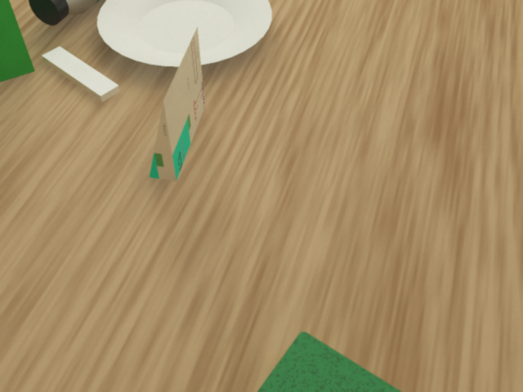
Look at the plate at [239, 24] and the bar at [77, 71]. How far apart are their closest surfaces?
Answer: 0.9 inches.
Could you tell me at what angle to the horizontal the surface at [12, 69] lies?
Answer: 90°.
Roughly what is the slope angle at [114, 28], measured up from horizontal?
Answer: 16°.
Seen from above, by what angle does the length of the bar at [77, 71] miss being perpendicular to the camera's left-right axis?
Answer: 49°.
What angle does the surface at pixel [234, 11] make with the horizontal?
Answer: 28°.
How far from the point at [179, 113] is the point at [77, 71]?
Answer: 5.2 inches.
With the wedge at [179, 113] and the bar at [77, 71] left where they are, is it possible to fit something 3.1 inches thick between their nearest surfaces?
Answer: No.
